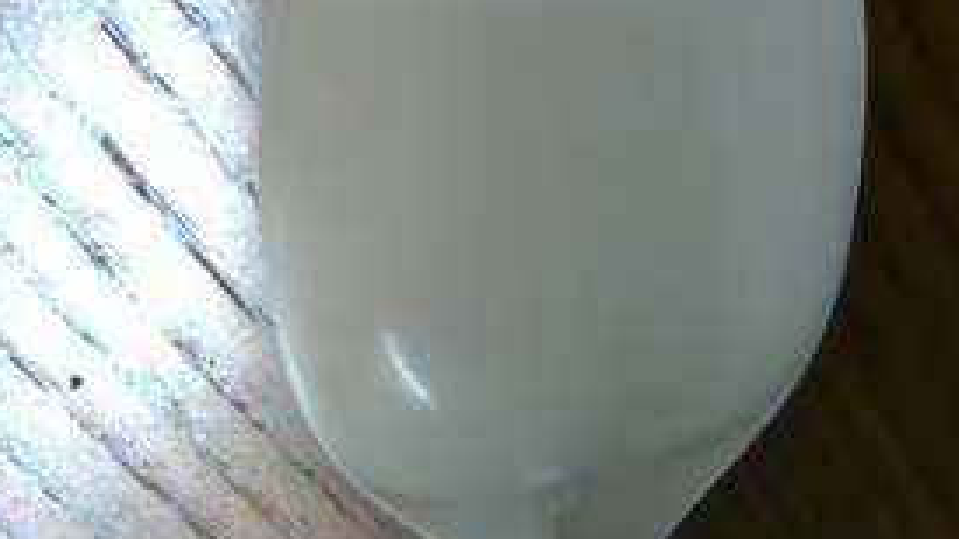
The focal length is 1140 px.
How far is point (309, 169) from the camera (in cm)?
7.1
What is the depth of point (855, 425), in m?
0.085
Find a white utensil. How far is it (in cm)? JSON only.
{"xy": [561, 57], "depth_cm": 6.7}
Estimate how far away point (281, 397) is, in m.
0.082
